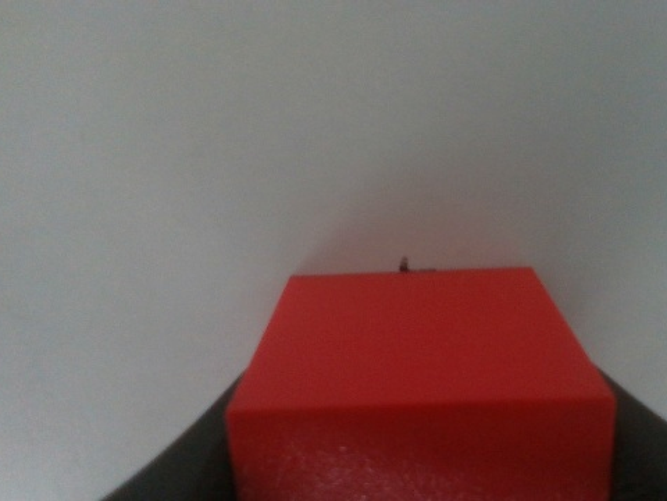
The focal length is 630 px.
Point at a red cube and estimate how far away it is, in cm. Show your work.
Position in the image: (421, 383)
Edges: (239, 384), (607, 384)
Size in the image = 607 - 239 = 368 px
Real size ≈ 5.2 cm
Depth = focal length · real size / size in the image = 630 · 5.2 / 368 = 8.9 cm
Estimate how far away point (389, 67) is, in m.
0.118
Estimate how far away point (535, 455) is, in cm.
8.6
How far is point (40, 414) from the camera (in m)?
0.131
